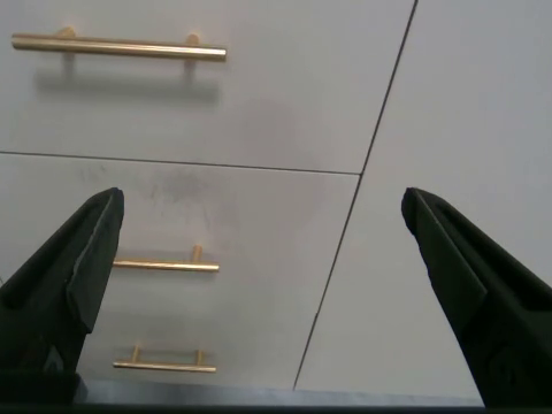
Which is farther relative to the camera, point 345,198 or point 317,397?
point 317,397

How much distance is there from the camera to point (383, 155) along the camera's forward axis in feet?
1.180

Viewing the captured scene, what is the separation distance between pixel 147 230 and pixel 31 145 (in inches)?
5.54

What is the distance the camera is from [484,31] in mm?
289

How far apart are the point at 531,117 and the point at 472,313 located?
0.321 metres

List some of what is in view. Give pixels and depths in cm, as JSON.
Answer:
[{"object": "horizontal brass bar", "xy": [120, 47], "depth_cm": 24.1}]

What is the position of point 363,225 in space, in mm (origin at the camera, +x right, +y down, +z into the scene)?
(95, 21, 423)

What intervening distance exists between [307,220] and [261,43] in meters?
0.193

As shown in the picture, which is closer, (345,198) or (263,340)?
(345,198)

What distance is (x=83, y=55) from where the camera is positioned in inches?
10.58

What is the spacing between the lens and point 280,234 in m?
0.419

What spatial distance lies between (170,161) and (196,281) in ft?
0.592

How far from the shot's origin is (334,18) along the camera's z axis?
10.70 inches

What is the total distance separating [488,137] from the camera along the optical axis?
0.356 m

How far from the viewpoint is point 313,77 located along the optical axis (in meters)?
0.302

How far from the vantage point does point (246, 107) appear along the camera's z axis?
0.314 metres

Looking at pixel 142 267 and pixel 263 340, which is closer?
pixel 142 267

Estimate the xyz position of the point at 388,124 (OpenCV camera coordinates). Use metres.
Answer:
(0.097, -0.072, 0.337)
